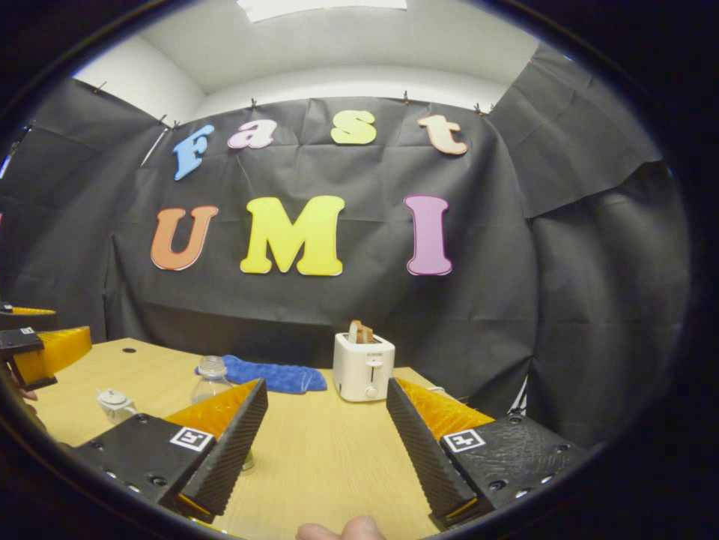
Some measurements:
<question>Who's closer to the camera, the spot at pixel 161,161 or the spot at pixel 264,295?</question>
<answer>The spot at pixel 264,295.</answer>
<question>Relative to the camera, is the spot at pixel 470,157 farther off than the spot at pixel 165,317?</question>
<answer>Yes.</answer>
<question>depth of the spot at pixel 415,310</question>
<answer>72.3 cm.</answer>
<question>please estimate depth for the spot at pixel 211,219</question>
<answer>75.5 cm.</answer>
